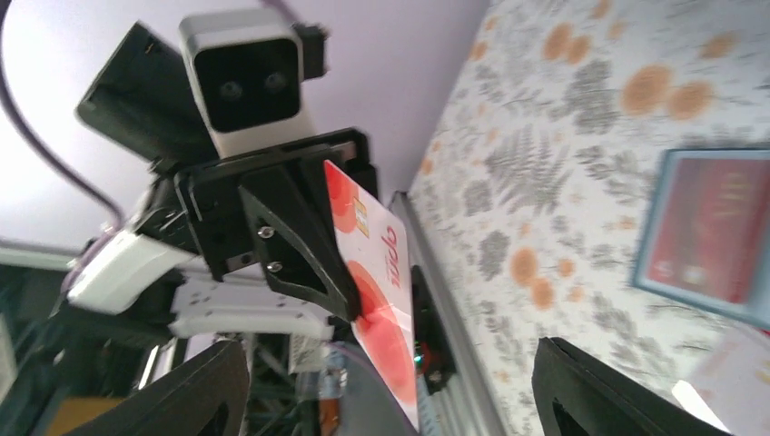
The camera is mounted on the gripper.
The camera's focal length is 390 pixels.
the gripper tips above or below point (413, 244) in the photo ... below
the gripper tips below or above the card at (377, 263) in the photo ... below
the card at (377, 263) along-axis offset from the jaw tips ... 3.1 cm
